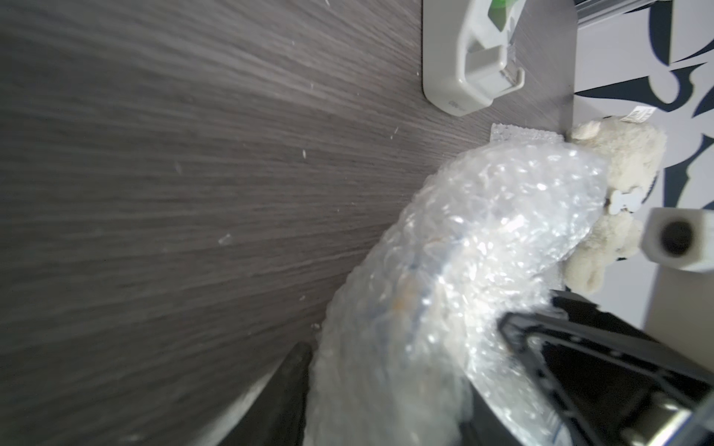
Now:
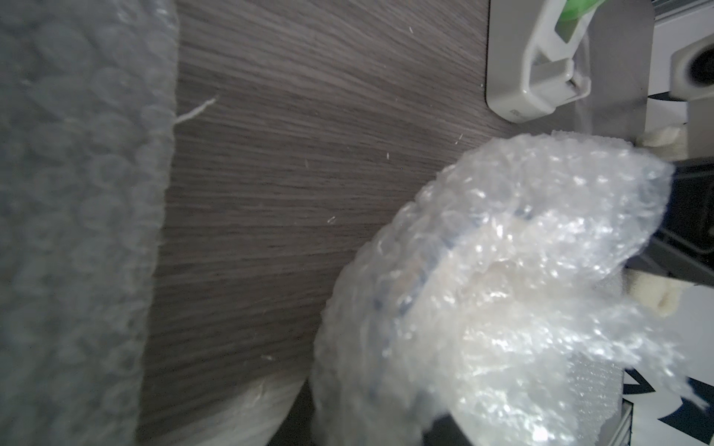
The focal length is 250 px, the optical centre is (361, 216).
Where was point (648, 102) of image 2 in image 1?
[574, 98]
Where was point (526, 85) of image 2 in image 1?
[461, 74]
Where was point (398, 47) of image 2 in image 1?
[311, 21]
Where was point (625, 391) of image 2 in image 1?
hidden
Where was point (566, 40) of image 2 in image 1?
[499, 27]
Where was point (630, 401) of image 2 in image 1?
hidden
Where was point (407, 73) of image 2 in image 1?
[325, 53]
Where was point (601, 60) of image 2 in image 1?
[534, 56]
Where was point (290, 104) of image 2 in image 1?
[144, 85]
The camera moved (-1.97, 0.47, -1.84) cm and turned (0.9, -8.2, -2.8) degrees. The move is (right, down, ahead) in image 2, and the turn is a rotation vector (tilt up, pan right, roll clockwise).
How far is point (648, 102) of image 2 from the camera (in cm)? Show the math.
Same point in image 1: (574, 98)
Lens distortion: small, but non-square pixels can throw off triangulation
Depth by eye ≈ 47.8 cm
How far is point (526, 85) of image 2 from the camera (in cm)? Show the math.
Same point in image 1: (461, 74)
Lens distortion: small, but non-square pixels can throw off triangulation
Depth by eye ≈ 15.1 cm
